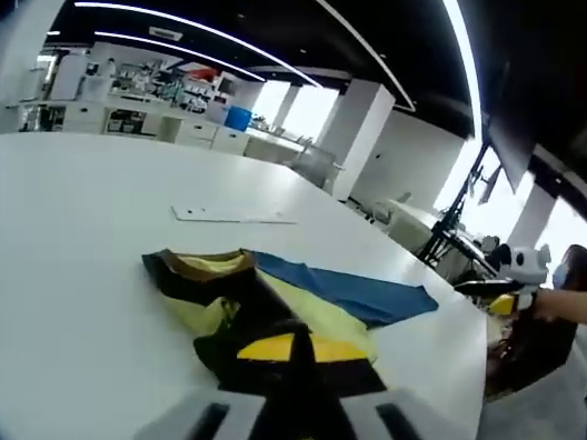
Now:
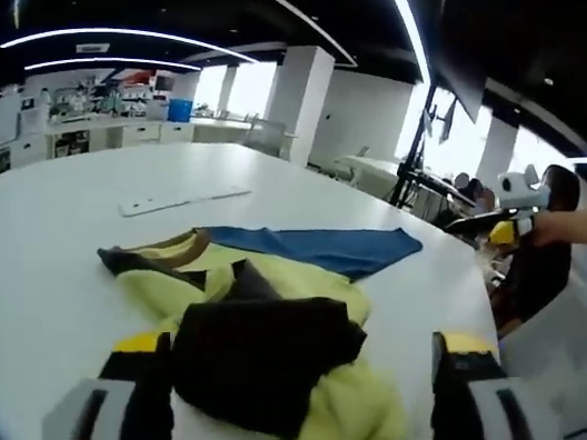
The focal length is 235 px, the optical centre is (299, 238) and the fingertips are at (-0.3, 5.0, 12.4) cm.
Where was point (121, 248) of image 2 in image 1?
[171, 251]
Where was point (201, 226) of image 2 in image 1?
[248, 248]
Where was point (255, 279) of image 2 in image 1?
[288, 310]
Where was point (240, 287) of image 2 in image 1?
[274, 315]
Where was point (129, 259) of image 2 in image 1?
[174, 266]
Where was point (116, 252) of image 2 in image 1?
[164, 256]
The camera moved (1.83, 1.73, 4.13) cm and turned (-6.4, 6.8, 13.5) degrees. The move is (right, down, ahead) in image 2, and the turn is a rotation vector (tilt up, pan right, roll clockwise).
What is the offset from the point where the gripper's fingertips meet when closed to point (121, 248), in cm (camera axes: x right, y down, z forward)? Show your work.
In image 1: (171, 251)
Lens distortion: too large to triangulate
Depth by eye ≈ 21.7 cm
Right of the camera ≈ -20.8 cm
Down from the camera ≈ 1.1 cm
From the fingertips = (right, down, depth) − fingertips = (-20.8, 1.1, 21.7) − (-0.3, 5.0, 12.4) = (-20.5, -3.9, 9.3) cm
Between the fingers? no
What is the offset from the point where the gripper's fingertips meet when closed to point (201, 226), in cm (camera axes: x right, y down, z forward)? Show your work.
In image 1: (248, 248)
Lens distortion: too large to triangulate
Depth by eye ≈ 33.8 cm
Right of the camera ≈ -15.0 cm
Down from the camera ≈ -2.0 cm
From the fingertips = (right, down, depth) − fingertips = (-15.0, -2.0, 33.8) − (-0.3, 5.0, 12.4) = (-14.7, -7.0, 21.4) cm
Between the fingers? no
